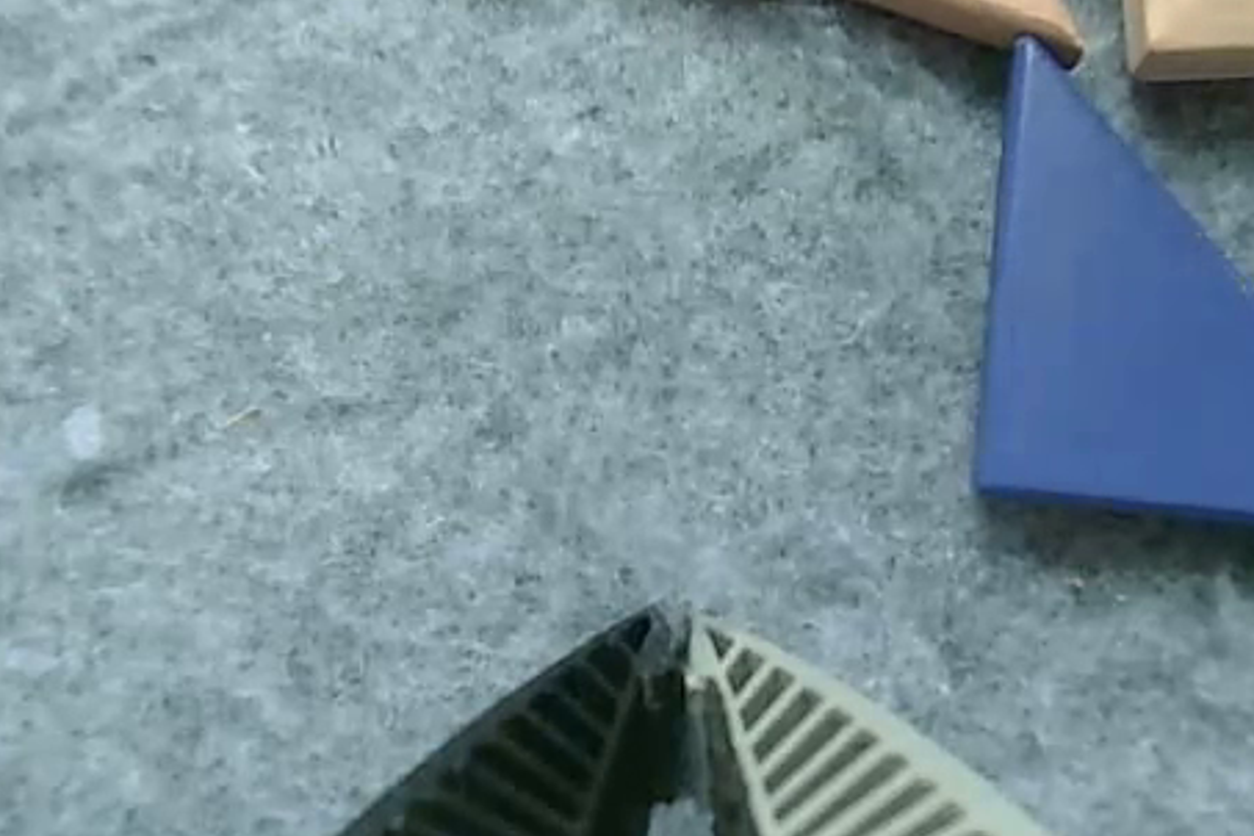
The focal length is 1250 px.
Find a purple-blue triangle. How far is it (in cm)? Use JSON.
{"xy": [1150, 386], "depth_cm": 12.2}
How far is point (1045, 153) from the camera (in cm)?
12.5
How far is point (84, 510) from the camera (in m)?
0.14
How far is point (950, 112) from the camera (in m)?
0.14
